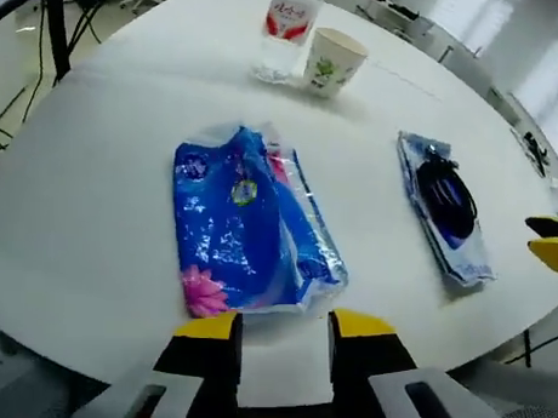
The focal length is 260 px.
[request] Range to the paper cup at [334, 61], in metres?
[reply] 0.260 m.
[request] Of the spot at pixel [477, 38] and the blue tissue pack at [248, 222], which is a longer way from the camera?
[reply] The spot at pixel [477, 38].
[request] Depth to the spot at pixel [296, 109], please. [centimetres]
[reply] 28.0 cm.
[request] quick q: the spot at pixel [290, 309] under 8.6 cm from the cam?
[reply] No.
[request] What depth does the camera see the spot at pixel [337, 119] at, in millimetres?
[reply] 297 mm.
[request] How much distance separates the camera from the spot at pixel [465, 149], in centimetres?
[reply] 42.4 cm.
